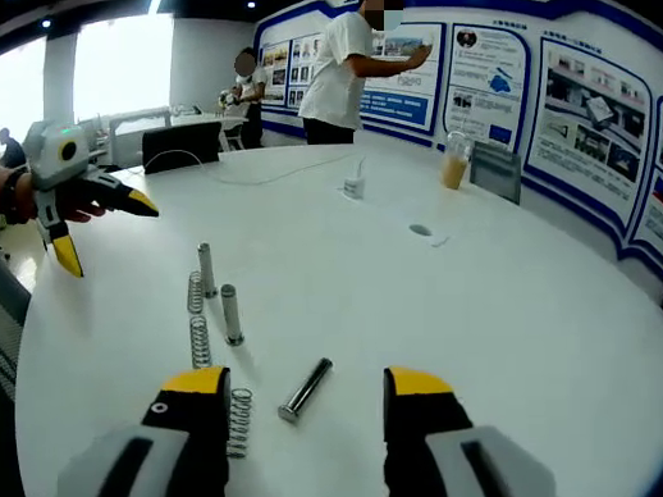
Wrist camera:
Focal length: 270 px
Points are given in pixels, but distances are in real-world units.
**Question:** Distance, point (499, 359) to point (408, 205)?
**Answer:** 0.40m.

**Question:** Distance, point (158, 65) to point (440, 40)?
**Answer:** 4.08m.

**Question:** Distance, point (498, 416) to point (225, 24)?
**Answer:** 5.46m.

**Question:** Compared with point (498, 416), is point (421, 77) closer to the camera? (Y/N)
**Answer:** N.

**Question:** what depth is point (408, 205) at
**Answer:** 0.56m.

